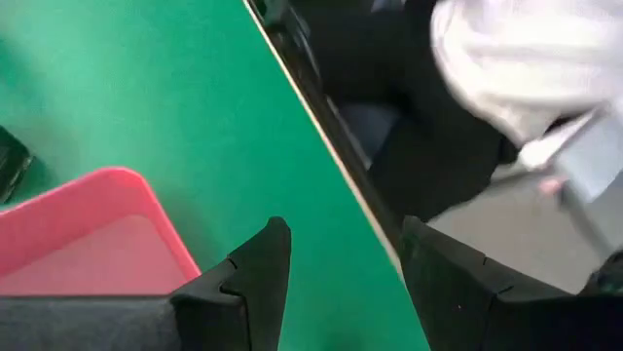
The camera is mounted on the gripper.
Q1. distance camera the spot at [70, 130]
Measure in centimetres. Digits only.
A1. 24.0

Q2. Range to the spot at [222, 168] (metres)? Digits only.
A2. 0.269

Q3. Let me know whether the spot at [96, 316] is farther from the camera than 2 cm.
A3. yep

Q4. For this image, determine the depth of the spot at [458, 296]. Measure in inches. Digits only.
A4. 2.7

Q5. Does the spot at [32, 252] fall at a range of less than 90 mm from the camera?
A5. nope

